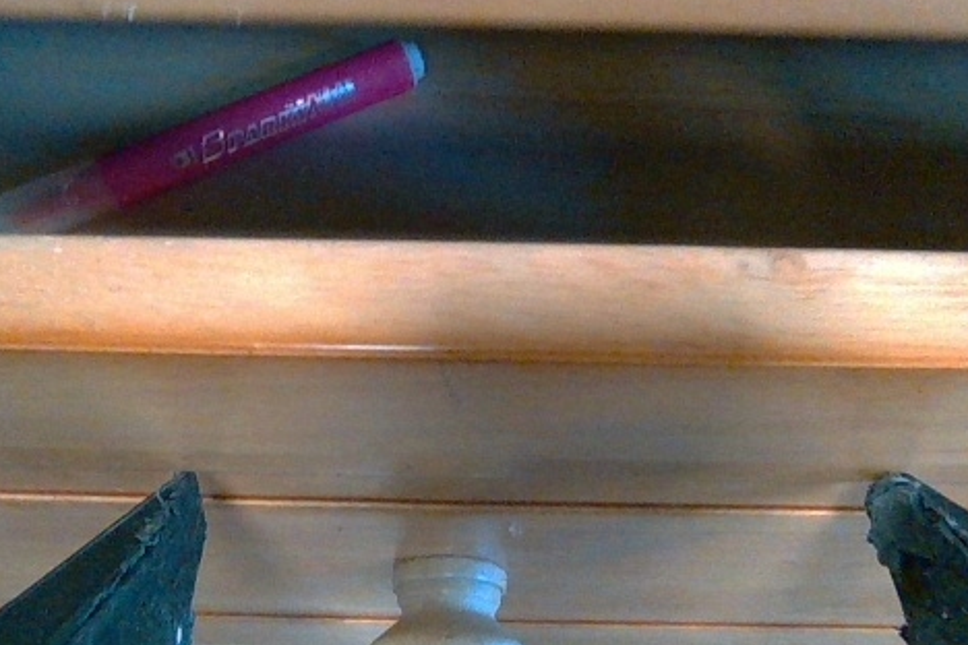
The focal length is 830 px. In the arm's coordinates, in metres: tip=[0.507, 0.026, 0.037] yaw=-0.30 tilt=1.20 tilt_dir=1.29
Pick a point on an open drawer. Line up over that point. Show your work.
Open drawer: pixel (460, 300)
Going straight down, the gripper lands at: (525, 492)
Gap right in the picture ≈ -0.007 m
Gap up in the picture ≈ 0.003 m
Picture right, in the arm's axes = (cos(yaw), sin(yaw)) = (cos(-0.30), sin(-0.30)) = (0.955, -0.296)
Picture up, in the arm's axes = (-sin(yaw), cos(yaw)) = (0.296, 0.955)
Move = gap right × picture right + gap up × picture up = -0.007 × (0.955, -0.296) + 0.003 × (0.296, 0.955) = (-0.006, 0.005) m
Target = tip + move = (0.507, 0.026) + (-0.006, 0.005) = (0.501, 0.031) m
Distance to move = √((-0.006)² + 0.005²) = 0.008 m
Lined up before the move (within 0.02 m)? 0.008 < 0.02, so yes
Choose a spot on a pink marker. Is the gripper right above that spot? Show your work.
Pink marker: pixel (201, 139)
Going straight down, the gripper lands at: (525, 492)
Gap right in the picture ≈ -0.079 m
Gap up in the picture ≈ 0.123 m
Picture right, in the arm's axes = (cos(yaw), sin(yaw)) = (cos(-0.30), sin(-0.30)) = (0.955, -0.296)
Picture up, in the arm's axes = (-sin(yaw), cos(yaw)) = (0.296, 0.955)
Move = gap right × picture right + gap up × picture up = -0.079 × (0.955, -0.296) + 0.123 × (0.296, 0.955) = (-0.039, 0.141) m
Target = tip + move = (0.507, 0.026) + (-0.039, 0.141) = (0.468, 0.167) m
Distance to move = √((-0.039)² + 0.141²) = 0.146 m
Lined up (within 0.02 m)? 0.146 ≥ 0.02, so no
